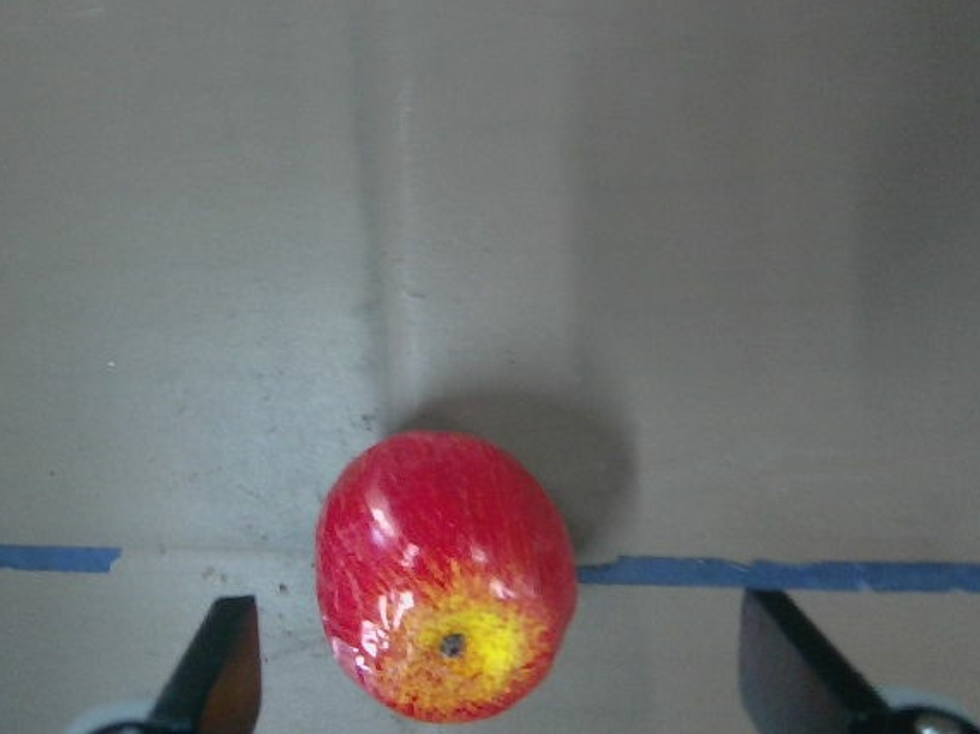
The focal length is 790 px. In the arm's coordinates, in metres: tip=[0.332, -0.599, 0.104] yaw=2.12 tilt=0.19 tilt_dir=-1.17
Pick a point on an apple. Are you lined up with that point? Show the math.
Apple: pixel (445, 554)
Spot straight below the gripper: (519, 527)
Error right in the picture ≈ -0.018 m
Error up in the picture ≈ -0.005 m
Picture right, in the arm's axes = (cos(yaw), sin(yaw)) = (cos(2.12), sin(2.12)) = (-0.522, 0.853)
Picture up, in the arm's axes = (-sin(yaw), cos(yaw)) = (-0.853, -0.522)
Move = error right × picture right + error up × picture up = -0.018 × (-0.522, 0.853) + (-0.005) × (-0.853, -0.522) = (0.014, -0.013) m
Target = tip + move = (0.332, -0.599) + (0.014, -0.013) = (0.346, -0.612) m
Length of the move = √(0.014² + (-0.013)²) = 0.019 m
Lined up (within 0.02 m)? 0.019 < 0.02, so yes
